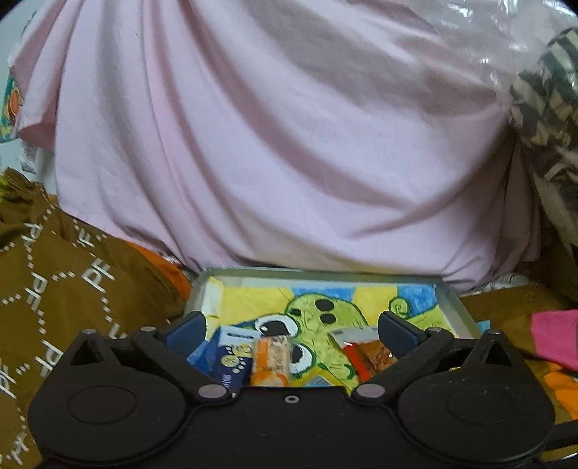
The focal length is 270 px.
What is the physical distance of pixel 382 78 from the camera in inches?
12.09

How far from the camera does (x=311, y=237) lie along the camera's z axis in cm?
33.0

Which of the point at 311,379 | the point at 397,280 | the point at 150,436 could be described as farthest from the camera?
the point at 397,280

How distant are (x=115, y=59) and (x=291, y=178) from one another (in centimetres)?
30.7

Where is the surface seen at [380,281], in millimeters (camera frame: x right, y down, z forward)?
(126, 46, 372)

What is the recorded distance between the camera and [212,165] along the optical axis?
1.012 ft

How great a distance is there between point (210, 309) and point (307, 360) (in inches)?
5.14

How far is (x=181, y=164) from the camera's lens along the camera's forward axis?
12.31 inches

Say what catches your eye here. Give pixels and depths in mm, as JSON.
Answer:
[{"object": "tray", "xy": [456, 307], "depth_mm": 328}, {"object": "patterned blanket", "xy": [65, 289], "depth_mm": 178}, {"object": "dark packet", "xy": [228, 355], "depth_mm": 246}, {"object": "big draped cloth", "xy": [289, 144], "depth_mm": 321}, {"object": "sachet", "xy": [365, 348], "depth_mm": 270}, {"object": "bar", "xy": [272, 357], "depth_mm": 235}]

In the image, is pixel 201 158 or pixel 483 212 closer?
pixel 201 158

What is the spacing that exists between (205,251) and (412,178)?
29.3 cm

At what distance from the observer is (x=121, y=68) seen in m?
0.243

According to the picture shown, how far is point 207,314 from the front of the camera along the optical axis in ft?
1.002

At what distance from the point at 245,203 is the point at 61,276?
0.730 ft

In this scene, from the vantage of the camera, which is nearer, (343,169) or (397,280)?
(343,169)

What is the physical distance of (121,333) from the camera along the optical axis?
202 mm

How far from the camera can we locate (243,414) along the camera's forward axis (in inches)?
1.95

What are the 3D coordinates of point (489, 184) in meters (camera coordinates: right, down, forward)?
(0.345, -0.115, 0.372)
